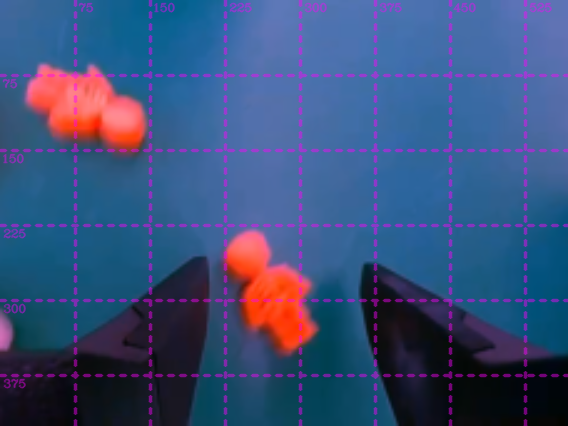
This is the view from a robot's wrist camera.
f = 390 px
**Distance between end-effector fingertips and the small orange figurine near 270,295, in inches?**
0.3 inches.

